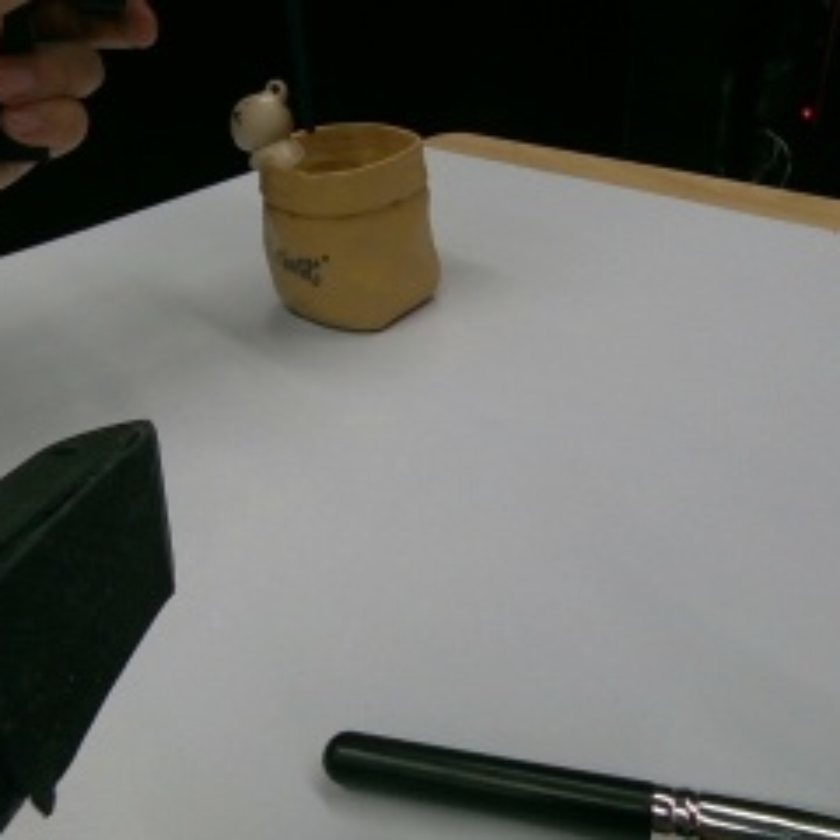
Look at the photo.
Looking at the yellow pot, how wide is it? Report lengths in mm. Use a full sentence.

Width-wise, the yellow pot comes in at 79 millimetres.

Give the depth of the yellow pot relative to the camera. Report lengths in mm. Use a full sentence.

In this image, the depth of the yellow pot is roughly 330 millimetres.

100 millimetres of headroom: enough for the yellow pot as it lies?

yes

